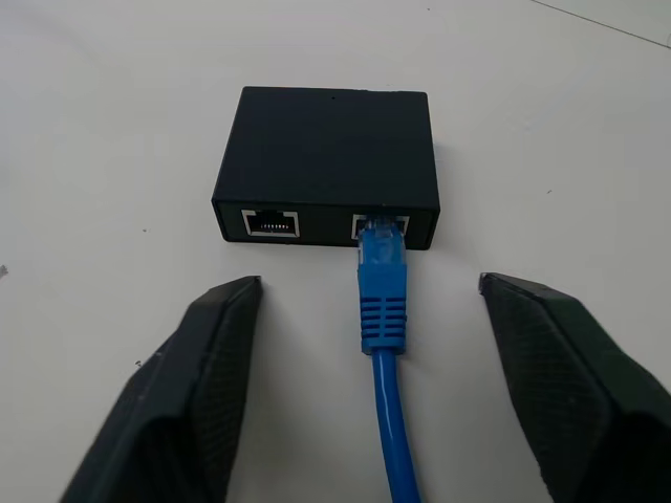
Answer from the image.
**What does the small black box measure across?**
2.1 in

